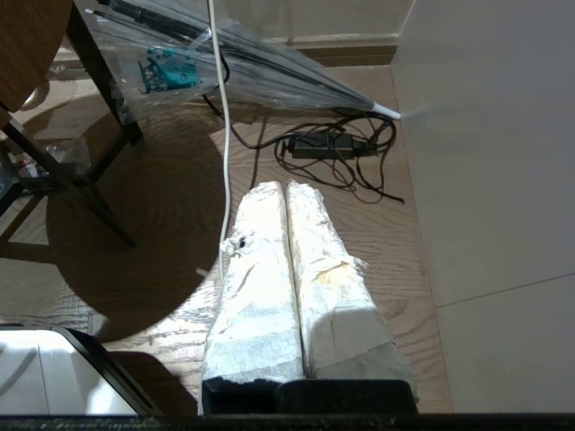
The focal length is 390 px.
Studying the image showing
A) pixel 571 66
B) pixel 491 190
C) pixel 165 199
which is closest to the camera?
pixel 571 66

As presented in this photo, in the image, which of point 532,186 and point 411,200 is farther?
point 411,200

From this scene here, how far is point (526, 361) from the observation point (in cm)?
49.5

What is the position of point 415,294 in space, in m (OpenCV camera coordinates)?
(0.219, 0.137, 0.691)

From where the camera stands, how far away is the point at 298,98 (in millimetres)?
785

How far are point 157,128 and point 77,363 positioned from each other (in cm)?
51.9

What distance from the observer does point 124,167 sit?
74.8 cm

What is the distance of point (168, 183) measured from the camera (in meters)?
0.744

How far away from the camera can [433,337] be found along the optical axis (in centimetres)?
67.6

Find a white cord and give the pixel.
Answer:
(226, 149)

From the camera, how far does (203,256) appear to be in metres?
0.702

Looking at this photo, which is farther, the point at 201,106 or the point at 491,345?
the point at 201,106

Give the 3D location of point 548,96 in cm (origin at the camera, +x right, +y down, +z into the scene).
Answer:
(27.8, -12.7, 44.0)

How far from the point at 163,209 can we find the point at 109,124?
0.759 ft

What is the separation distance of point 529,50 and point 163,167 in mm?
604

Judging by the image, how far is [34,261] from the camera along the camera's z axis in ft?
2.184

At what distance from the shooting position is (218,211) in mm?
734

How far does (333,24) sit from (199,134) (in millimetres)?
354
